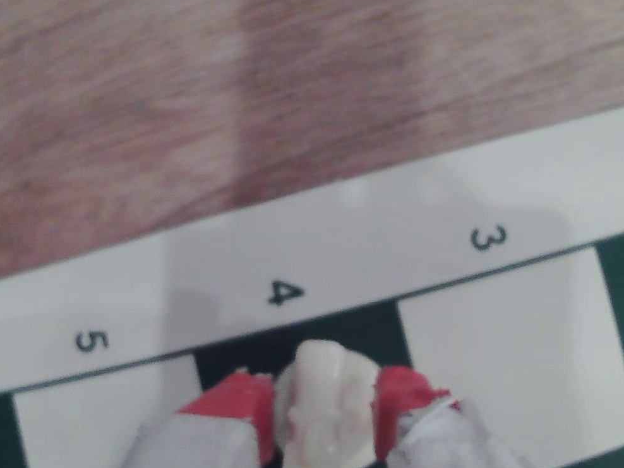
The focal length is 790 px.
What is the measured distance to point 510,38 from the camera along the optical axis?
14.7 centimetres

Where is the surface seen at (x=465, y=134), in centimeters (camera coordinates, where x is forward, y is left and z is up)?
(14.3, -2.9, 1.9)

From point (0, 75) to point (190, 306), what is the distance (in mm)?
68

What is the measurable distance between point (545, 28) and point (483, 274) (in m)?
0.05

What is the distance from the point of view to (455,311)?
13.5 centimetres

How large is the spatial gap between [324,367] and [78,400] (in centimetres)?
5.1

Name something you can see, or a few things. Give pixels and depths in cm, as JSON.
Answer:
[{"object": "cream knight", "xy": [314, 410], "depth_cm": 11.6}]

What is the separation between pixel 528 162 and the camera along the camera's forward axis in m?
0.14

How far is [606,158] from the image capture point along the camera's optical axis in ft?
0.46

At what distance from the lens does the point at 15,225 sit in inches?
5.81

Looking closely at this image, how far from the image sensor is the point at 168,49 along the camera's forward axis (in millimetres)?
153

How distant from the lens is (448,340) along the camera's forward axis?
0.13m

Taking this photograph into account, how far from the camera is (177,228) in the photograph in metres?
0.14

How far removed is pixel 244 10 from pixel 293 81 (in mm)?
20

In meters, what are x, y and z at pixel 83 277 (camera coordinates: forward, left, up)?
(0.143, 0.043, -0.008)
